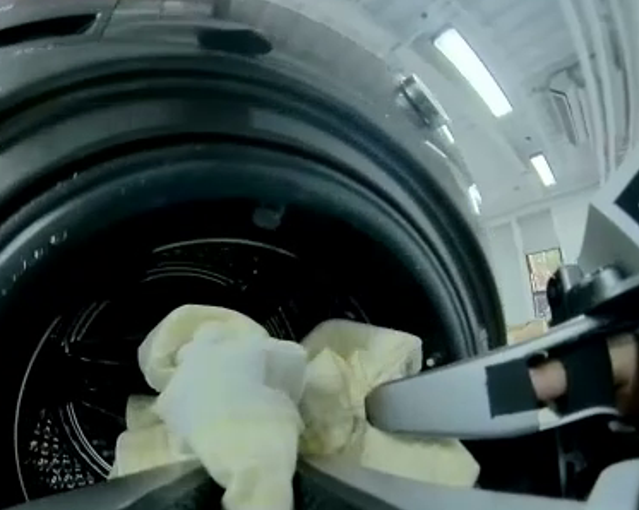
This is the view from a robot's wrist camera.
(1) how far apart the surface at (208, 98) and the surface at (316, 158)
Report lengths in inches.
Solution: 2.6
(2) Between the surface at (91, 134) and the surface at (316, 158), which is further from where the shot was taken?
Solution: surface at (316, 158)
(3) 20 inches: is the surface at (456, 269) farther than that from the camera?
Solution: Nope
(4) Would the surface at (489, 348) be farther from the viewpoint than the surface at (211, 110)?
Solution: Yep
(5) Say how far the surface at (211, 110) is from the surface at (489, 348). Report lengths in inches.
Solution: 11.5
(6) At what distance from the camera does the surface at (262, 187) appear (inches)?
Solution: 5.1
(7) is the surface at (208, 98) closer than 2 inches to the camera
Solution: Nope
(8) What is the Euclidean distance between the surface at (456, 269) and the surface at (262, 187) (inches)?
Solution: 6.8
